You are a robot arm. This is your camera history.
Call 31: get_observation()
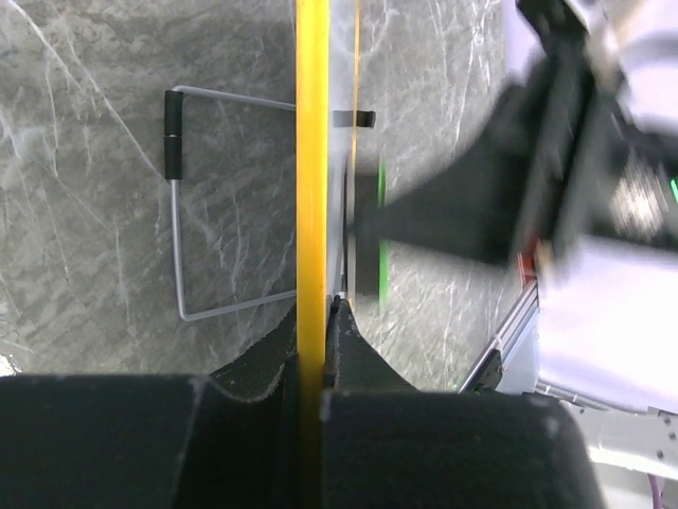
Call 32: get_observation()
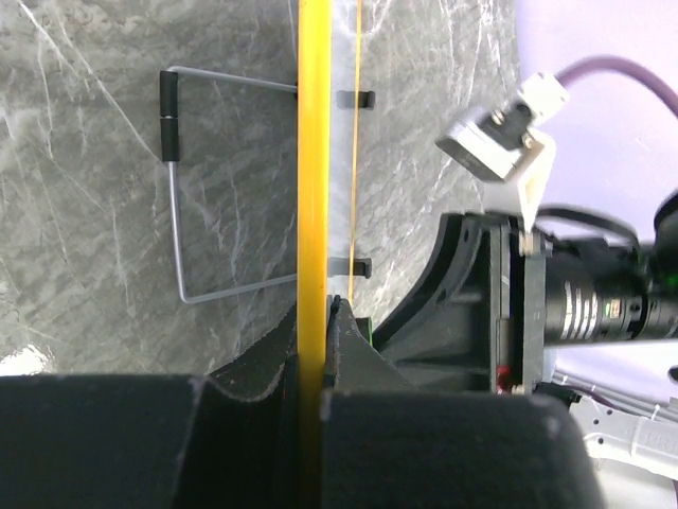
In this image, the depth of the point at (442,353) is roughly 9 inches.
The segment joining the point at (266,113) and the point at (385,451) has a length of 12 inches.
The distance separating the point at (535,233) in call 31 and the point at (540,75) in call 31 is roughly 3 inches.
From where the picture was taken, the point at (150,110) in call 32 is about 10 inches away.
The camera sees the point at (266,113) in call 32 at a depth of 12 inches.
